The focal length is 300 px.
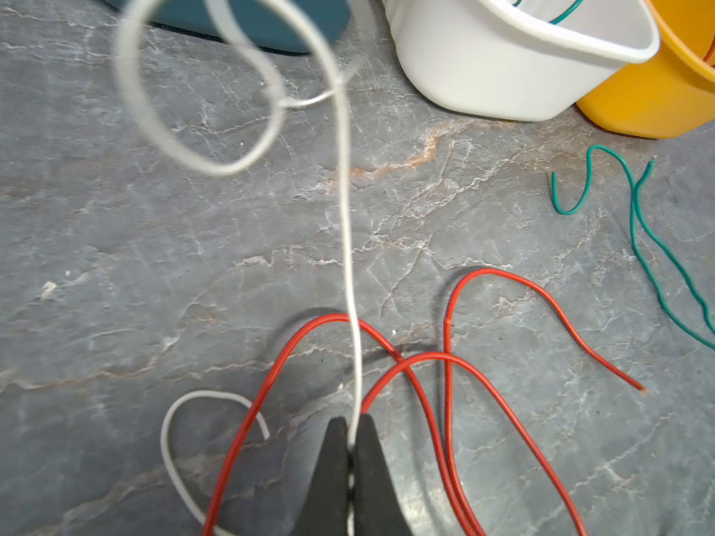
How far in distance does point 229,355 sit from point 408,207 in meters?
0.114

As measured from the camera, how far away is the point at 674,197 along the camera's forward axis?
0.903 feet

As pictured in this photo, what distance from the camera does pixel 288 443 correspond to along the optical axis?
0.114 m

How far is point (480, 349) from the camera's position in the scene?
15.6cm

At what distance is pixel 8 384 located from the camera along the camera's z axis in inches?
3.57

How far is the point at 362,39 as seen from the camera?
0.197 metres

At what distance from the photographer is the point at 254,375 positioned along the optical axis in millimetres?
116

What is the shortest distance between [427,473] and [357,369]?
5.0cm

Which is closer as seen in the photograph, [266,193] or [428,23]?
[266,193]

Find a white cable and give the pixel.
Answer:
(345,209)

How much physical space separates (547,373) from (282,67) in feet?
0.702

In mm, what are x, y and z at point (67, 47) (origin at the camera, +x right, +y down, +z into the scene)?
(-131, -93, 128)

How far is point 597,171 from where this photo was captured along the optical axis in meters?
0.245

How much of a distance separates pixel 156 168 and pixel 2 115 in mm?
57

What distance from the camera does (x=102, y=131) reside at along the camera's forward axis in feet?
0.403

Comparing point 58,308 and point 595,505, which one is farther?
point 595,505

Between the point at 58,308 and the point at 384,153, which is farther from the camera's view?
the point at 384,153

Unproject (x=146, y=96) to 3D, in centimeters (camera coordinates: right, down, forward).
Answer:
(-9.8, -7.4, 13.4)
